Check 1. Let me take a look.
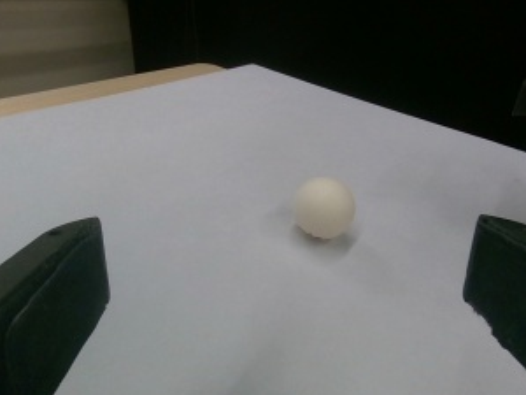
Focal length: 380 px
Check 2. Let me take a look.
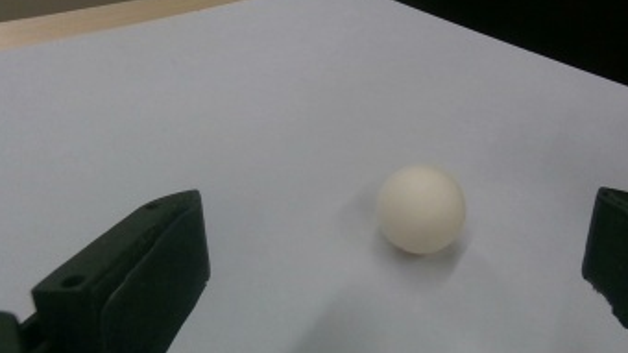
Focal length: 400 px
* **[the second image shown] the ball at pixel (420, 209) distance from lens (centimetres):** 16.6
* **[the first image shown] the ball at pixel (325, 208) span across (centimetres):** 3.8
